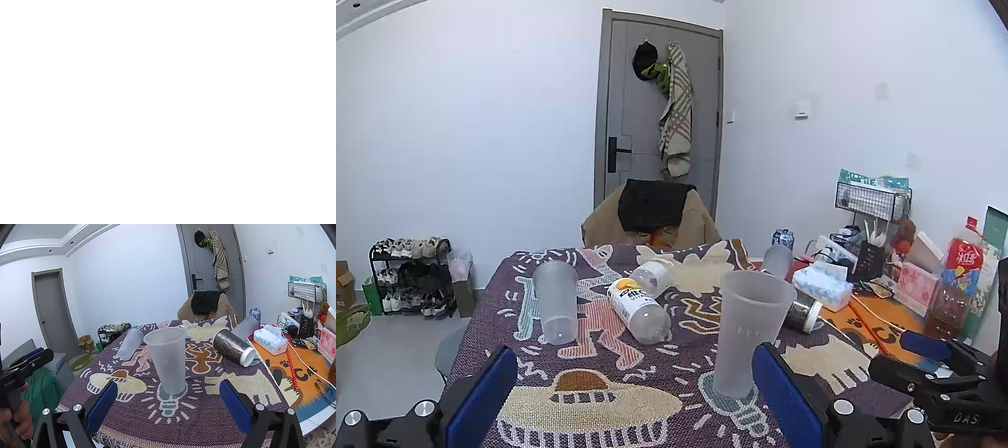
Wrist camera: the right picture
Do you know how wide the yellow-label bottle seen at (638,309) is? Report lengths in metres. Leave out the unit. 0.060
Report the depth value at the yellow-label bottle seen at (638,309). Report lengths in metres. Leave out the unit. 0.447
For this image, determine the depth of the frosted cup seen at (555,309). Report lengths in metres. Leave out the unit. 0.446
